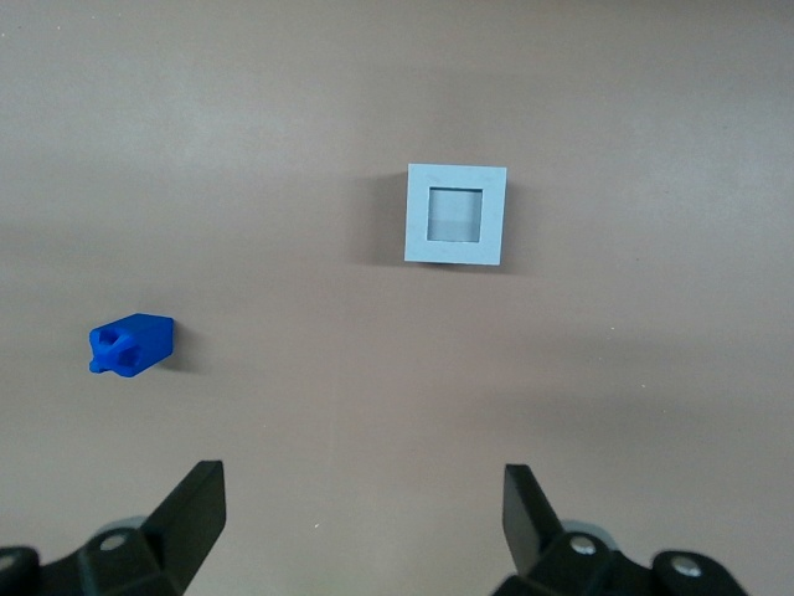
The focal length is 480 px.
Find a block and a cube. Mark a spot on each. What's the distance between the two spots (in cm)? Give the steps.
Block: pixel (130, 344), depth ≈ 47.7 cm
Cube: pixel (455, 215), depth ≈ 45.9 cm
Gap across the image ≈ 34.8 cm
Depth gap = 47.7 − 45.9 = 1.8 cm
Total distance = √(gap across the image² + depth gap²) = √(34.8² + 1.8²) = 34.8 cm
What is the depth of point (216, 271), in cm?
54.3
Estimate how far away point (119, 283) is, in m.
0.549
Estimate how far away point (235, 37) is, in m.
0.497
